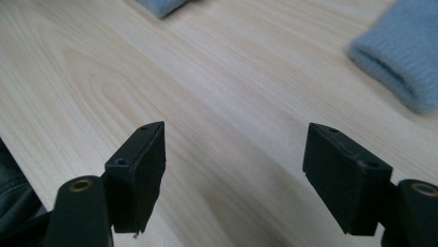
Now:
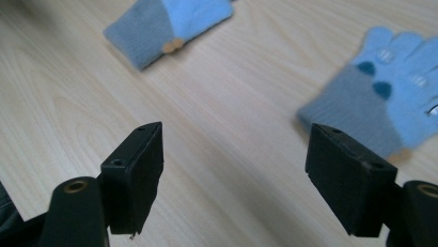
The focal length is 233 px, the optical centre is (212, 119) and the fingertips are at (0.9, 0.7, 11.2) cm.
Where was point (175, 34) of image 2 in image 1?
out of view
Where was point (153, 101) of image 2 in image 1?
[178, 48]
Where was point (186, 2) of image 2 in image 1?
out of view
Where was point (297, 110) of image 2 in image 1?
[349, 43]
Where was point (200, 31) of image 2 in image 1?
out of view
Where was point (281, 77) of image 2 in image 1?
[323, 16]
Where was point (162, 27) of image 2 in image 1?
out of view
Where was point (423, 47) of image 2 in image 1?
out of view
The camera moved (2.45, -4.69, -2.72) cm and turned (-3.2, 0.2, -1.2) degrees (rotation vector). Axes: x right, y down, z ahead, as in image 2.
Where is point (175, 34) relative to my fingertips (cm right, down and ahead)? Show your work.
Same point in image 1: out of view, so can't triangulate
Depth by eye ≈ 20.1 cm
Right of the camera = (x − centre x) × depth ÷ focal length = (175 − 212) × 20.1 ÷ 233 = -3.2 cm
Down from the camera = (y − centre y) × depth ÷ focal length = (34 − 119) × 20.1 ÷ 233 = -7.3 cm
Offset = (right, down, depth) − fingertips = (-3.2, -7.3, 20.1) − (0.9, 0.7, 11.2) = (-4.1, -8.0, 8.9) cm
Between the fingers? no
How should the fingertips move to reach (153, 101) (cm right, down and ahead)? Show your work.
Same point in image 1: (178, 48)
Lens distortion: small
Corrected for the turn = (178, 48) rotated by (3.2, -0.2, 1.2) degrees = (178, 33)
Parallax in y = 33 − 101 = -68 px
Pixels from centre = 33 − 119 = -86 px
Depth = (focal length × move down − pixels from centre × move ahead) ÷ parallax = (233 × (-4.69) − (-86) × (-2.72)) ÷ (-68) = (-1092.77 − 233.92) ÷ (-68) = -1326.69 ÷ (-68) = 19.5 cm
Right of the camera = (x − centre x) × depth ÷ focal length = (153 − 212) × 19.5 ÷ 233 = -4.9 cm
Down from the camera = (y − centre y) × depth ÷ focal length = (101 − 119) × 19.5 ÷ 233 = -1.5 cm
Offset = (right, down, depth) − fingertips = (-4.9, -1.5, 19.5) − (0.9, 0.7, 11.2) = (-5.8, -2.2, 8.3) cm
Between the fingers? no
